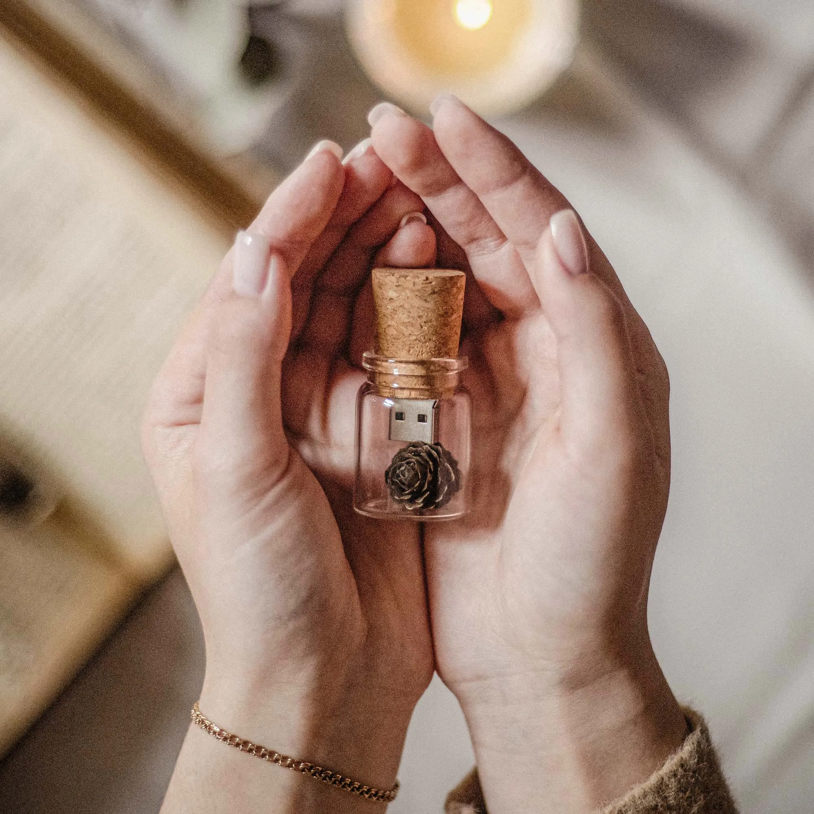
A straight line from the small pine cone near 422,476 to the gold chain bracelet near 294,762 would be 80 millimetres long.
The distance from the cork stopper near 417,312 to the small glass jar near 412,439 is 35 millimetres.
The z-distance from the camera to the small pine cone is 283 millimetres.
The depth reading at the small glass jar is 291 millimetres.
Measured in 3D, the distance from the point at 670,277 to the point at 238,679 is 194 millimetres.
